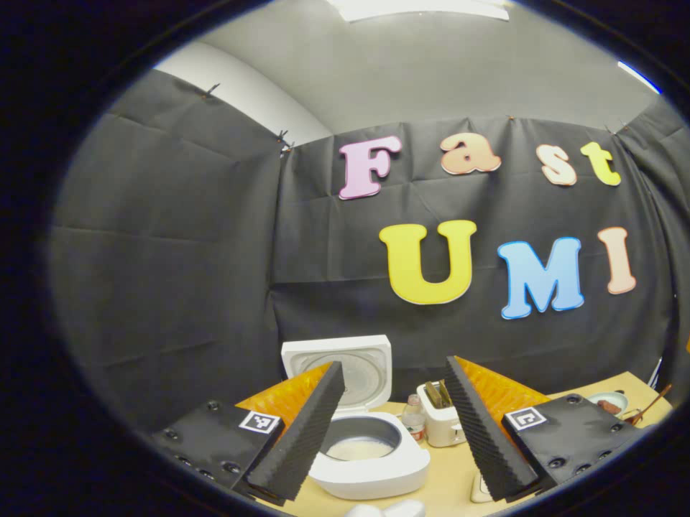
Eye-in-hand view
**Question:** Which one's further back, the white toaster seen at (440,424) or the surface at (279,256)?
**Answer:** The surface at (279,256) is more distant.

